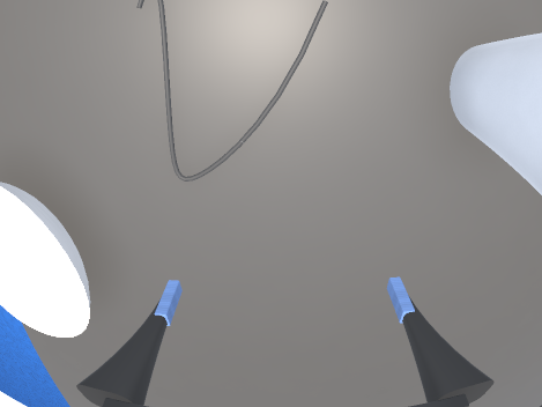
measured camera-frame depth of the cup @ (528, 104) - 7.9cm
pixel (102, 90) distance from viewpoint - 15.8cm
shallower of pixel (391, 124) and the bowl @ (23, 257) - Pixel (391, 124)
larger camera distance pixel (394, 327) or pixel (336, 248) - Pixel (394, 327)
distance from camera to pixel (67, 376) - 32.7cm
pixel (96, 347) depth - 27.7cm
